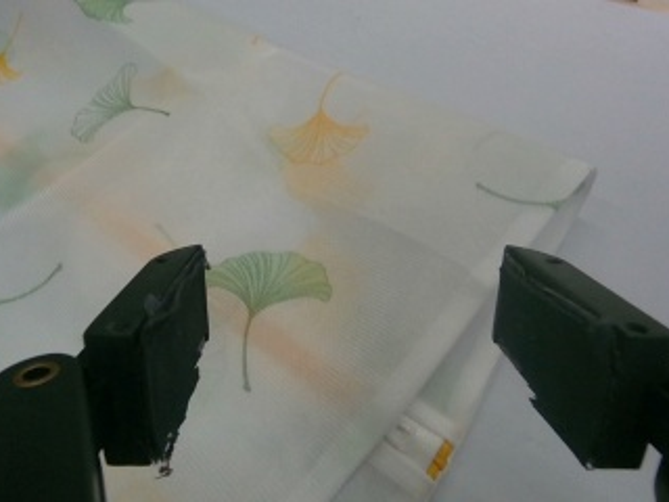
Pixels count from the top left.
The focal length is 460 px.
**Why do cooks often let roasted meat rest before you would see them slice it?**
Resting helps the meat hold on to its juices, so less runs out when it's cut.

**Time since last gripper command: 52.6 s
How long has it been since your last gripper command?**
52.6 s

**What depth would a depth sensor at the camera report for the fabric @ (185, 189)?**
22.6 cm

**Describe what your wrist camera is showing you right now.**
A pale, translucent sheet or pouch printed with green and yellow-orange ginkgo leaves lies flat in front of me. My two dark gripper fingers reach in from the left and right. Near the bottom there is a whitish strip with a small yellow-orange piece at its end.

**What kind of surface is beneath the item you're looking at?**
A plain, pale, smooth surface

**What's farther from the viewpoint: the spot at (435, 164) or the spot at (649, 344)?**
The spot at (435, 164)

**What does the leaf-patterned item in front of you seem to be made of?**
Thin, translucent fabric or mesh

